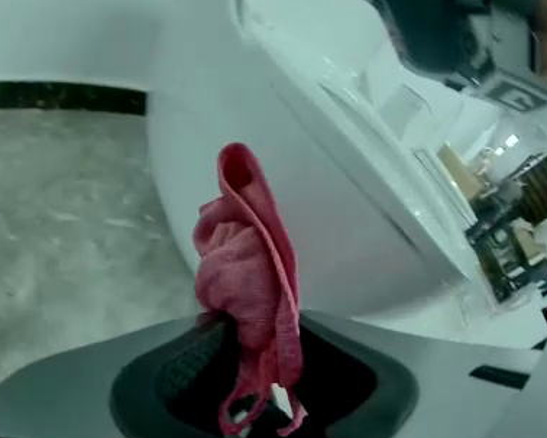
So how far away from us is the spot at pixel [132, 103] in this picture, in millimeters?
Answer:
538 millimeters
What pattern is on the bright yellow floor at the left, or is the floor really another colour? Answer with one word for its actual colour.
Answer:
Grey
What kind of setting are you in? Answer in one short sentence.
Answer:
You are indoors, beside a smooth white fixture above a grey floor.
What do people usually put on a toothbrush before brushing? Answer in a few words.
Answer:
A little toothpaste.
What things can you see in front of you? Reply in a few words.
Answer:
A pink cloth, a white curved fixture, a grey floor and background clutter.
